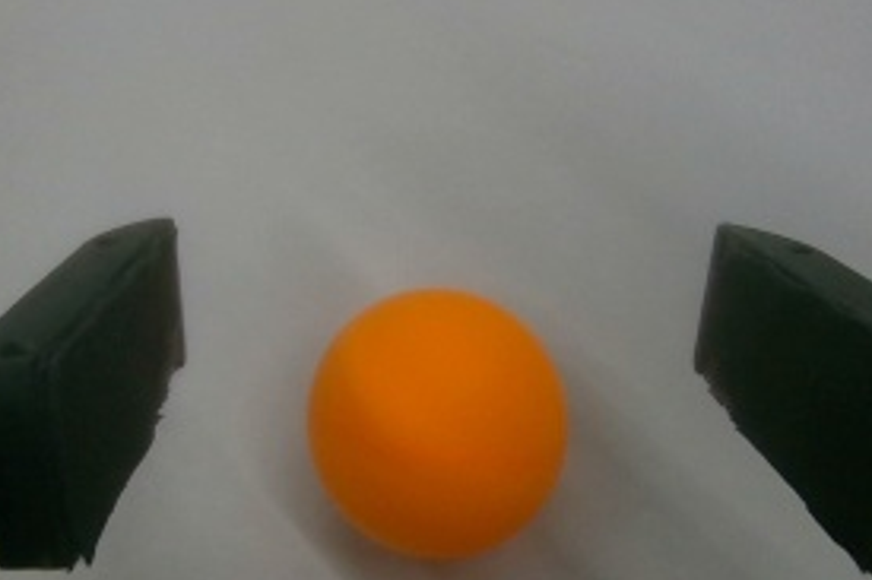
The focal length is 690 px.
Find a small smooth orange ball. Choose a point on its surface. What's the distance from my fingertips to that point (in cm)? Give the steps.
Where the fingertips would meet: pixel (430, 249), depth ≈ 11.2 cm
Small smooth orange ball: pixel (436, 407), depth ≈ 10.0 cm
Forward = object depth - fingertip depth = 10.0 - 11.2 = -1.2 cm
Right of the fingertips ≈ 0.0 cm
Down from the fingertips ≈ 2.2 cm
Total distance = √(forward² + right² + down²) = √((-1.2)² + 0.0² + 2.2²) = 2.5 cm
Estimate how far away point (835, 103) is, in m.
0.169
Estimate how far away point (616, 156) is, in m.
0.163
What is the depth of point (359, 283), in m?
0.149
